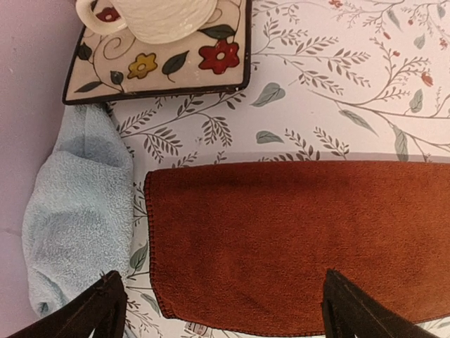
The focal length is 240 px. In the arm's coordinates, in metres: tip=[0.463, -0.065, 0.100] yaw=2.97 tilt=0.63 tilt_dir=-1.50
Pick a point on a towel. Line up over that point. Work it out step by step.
Towel: at (247, 236)
Spot straight below the gripper: (244, 249)
Offset right in the picture ≈ 0.003 m
Offset up in the picture ≈ 0.012 m
Picture right, in the arm's axes = (cos(yaw), sin(yaw)) = (cos(2.97), sin(2.97)) = (-0.985, 0.171)
Picture up, in the arm's axes = (-sin(yaw), cos(yaw)) = (-0.171, -0.985)
Move = offset right × picture right + offset up × picture up = 0.003 × (-0.985, 0.171) + 0.012 × (-0.171, -0.985) = (-0.005, -0.011) m
New position = tip + move = (0.463, -0.065) + (-0.005, -0.011) = (0.458, -0.076) m
Length of the move = √((-0.005)² + (-0.011)²) = 0.012 m
Lined up before the move (within 0.02 m)? 0.012 < 0.02, so yes
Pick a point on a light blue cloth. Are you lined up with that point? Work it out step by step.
Light blue cloth: at (77, 232)
Spot straight below the gripper: (244, 249)
Offset right in the picture ≈ -0.144 m
Offset up in the picture ≈ 0.007 m
Picture right, in the arm's axes = (cos(yaw), sin(yaw)) = (cos(2.97), sin(2.97)) = (-0.985, 0.171)
Picture up, in the arm's axes = (-sin(yaw), cos(yaw)) = (-0.171, -0.985)
Move = offset right × picture right + offset up × picture up = -0.144 × (-0.985, 0.171) + 0.007 × (-0.171, -0.985) = (0.141, -0.032) m
New position = tip + move = (0.463, -0.065) + (0.141, -0.032) = (0.604, -0.097) m
Length of the move = √(0.141² + (-0.032)²) = 0.145 m
Lined up (within 0.02 m)? 0.145 ≥ 0.02, so no
